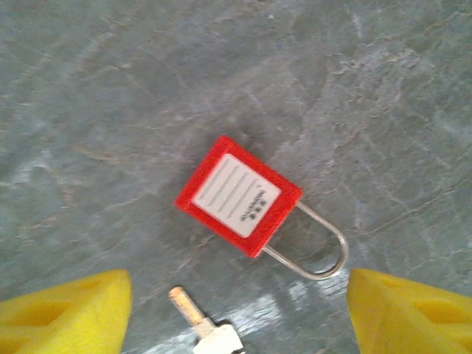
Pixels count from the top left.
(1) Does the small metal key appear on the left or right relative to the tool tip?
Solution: Left.
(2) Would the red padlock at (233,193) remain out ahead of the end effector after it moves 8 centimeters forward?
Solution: No.
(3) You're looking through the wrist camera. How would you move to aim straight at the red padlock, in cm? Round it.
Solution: 0 centimeters to the left / 1 centimeter up.
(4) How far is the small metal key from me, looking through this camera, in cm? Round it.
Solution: Around 15 centimeters.
